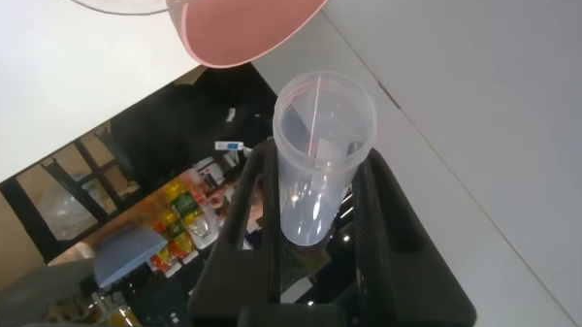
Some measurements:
What's the range from the camera to pixel [371, 46]?
1) 177 millimeters 2) 81 millimeters 3) 389 millimeters 4) 37 millimeters
3

Is the separation between pixel [377, 198] and the camera under 50 millimeters?
1) No 2) Yes
1

Please verify whether the lens is less than 550 millimeters from pixel [19, 191].
1) No 2) Yes
1

What distance separates pixel [165, 181] from the camera?
1) 897 millimeters 2) 382 millimeters 3) 586 millimeters 4) 250 millimeters
1

Say whether pixel [460, 162] sits closer to the lens than pixel [212, 96] does.
1) No 2) Yes
2

Compute the norm of the vector from pixel [377, 198] to pixel [19, 191].
1) 605 millimeters 2) 959 millimeters 3) 1521 millimeters
2

How far is pixel [542, 310] from me, looking through this camera?
1) 664 millimeters 2) 1067 millimeters 3) 257 millimeters 4) 413 millimeters
4

